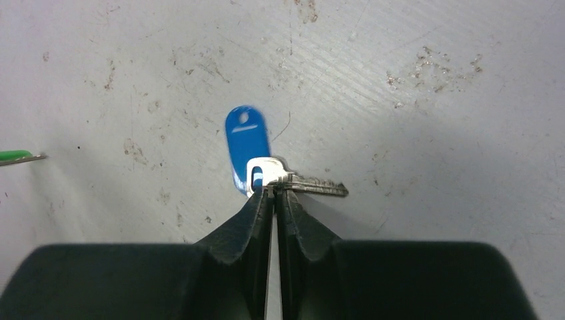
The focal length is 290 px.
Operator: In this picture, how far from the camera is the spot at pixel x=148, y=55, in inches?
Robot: 6.8 in.
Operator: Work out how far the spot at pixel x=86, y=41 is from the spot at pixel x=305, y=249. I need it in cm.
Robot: 20.5 cm.
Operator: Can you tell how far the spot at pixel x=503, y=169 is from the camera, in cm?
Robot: 12.1 cm.
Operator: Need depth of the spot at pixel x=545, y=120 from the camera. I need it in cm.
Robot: 11.5 cm.
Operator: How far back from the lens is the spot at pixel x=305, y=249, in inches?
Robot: 2.8 in.
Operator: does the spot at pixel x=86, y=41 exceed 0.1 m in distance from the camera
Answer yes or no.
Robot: Yes.
